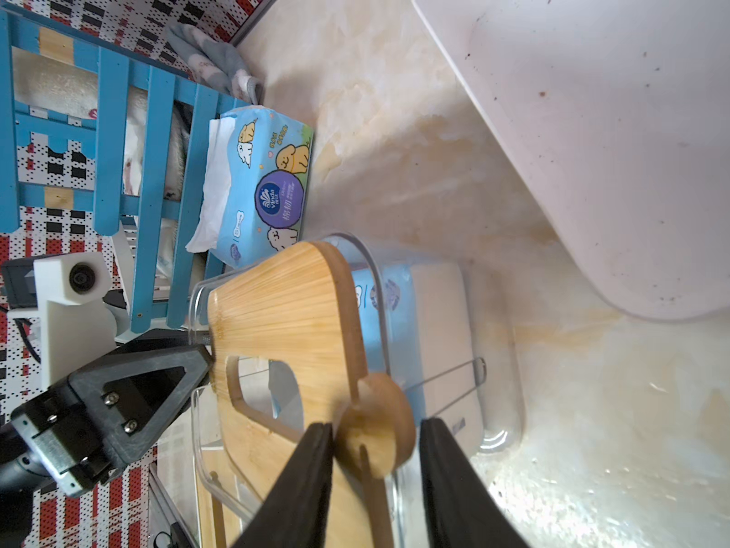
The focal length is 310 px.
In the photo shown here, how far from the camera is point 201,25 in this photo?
48.2cm

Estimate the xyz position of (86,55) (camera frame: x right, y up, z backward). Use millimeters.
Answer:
(-242, 177, -270)

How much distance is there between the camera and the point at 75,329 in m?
0.228

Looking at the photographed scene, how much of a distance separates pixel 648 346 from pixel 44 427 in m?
0.338

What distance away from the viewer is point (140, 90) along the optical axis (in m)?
0.306

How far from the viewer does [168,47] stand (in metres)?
0.533

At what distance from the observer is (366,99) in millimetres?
252

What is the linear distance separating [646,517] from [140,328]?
502 millimetres

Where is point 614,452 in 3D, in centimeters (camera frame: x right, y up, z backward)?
(11.4, -7.6, -13.7)

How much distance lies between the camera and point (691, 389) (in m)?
0.120

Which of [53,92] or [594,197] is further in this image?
[53,92]

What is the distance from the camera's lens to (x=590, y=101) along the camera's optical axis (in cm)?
14.3

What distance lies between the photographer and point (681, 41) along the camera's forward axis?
0.121m

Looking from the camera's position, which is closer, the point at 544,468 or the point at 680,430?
the point at 680,430

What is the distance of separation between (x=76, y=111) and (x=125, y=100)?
0.044m

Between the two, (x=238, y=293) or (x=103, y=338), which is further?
(x=103, y=338)

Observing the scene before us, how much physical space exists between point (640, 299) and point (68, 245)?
35.26 inches
